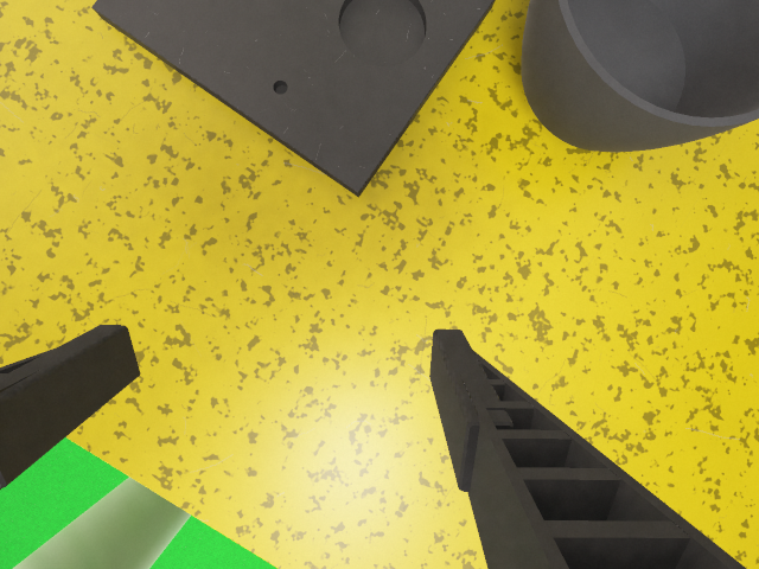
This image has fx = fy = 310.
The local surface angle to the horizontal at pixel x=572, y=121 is 74 deg.
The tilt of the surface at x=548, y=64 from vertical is 10 deg.
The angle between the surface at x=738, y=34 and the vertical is 18 deg.
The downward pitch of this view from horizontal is 87 deg.
